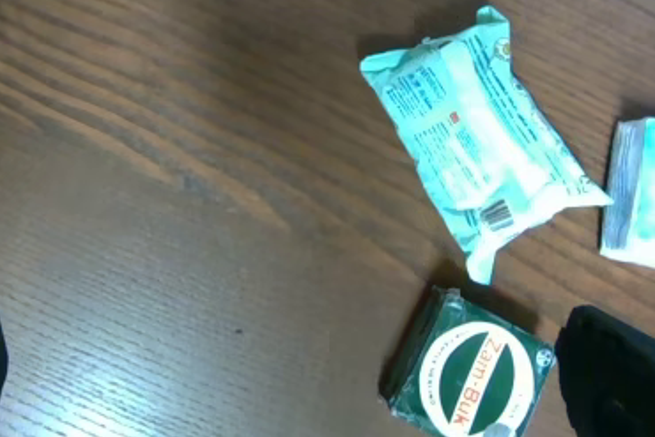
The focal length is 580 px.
Should someone behind the camera, looking the same way, grab the printed barcode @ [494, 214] with their right or left hand if they want to reach across their body?
left
Of two statements, 'the printed barcode is left of the centre' and 'the printed barcode is right of the centre', which is true, the first or the second?
the second
